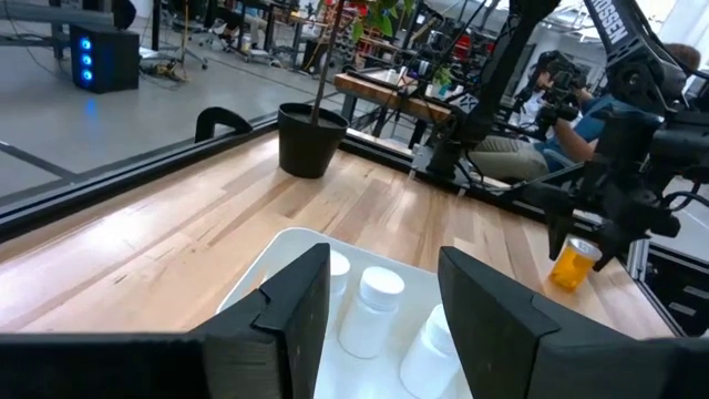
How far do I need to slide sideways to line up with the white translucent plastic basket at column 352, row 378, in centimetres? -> About 1.4 centimetres left, I think.
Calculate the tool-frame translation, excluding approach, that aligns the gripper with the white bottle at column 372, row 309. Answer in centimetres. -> Shift 0.2 centimetres right and 12.7 centimetres down.
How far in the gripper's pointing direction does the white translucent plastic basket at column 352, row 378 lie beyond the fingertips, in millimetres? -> 128 millimetres or so.
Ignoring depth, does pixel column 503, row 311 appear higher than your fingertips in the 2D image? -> No.
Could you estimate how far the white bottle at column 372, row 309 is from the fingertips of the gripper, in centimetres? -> I'd put it at 19.6 centimetres.
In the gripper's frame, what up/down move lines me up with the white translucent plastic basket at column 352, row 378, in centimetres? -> Move the gripper 17.8 centimetres down.
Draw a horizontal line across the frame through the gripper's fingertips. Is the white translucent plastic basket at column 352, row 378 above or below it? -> The white translucent plastic basket at column 352, row 378 appears below the gripper's fingertips in the frame.
